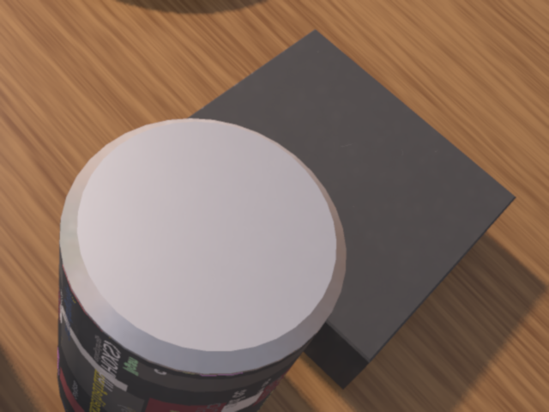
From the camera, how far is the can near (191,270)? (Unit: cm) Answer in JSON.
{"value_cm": 18.8}
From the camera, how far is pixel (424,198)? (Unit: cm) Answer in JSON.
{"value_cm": 31.8}
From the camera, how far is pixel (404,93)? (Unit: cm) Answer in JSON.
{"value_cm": 39.0}
